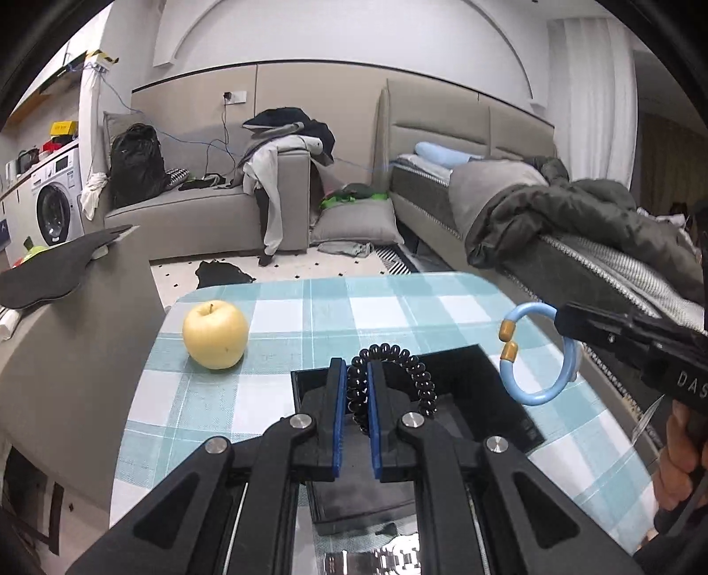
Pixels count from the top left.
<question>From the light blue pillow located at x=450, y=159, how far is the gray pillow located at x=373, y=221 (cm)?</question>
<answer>Around 60.0 centimeters.</answer>
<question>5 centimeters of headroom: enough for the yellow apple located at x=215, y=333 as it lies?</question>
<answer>Nope.</answer>
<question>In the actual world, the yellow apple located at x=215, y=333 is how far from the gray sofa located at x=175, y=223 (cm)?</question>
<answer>Around 117.8 centimeters.</answer>
